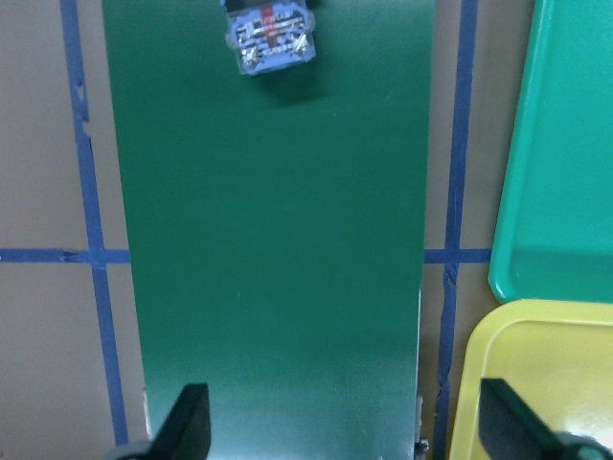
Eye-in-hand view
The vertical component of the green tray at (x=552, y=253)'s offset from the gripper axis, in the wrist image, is 3 centimeters up.
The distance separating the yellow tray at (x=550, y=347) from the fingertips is 22 centimeters.
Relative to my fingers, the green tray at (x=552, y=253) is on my right.
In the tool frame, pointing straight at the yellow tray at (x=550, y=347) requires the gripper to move down.
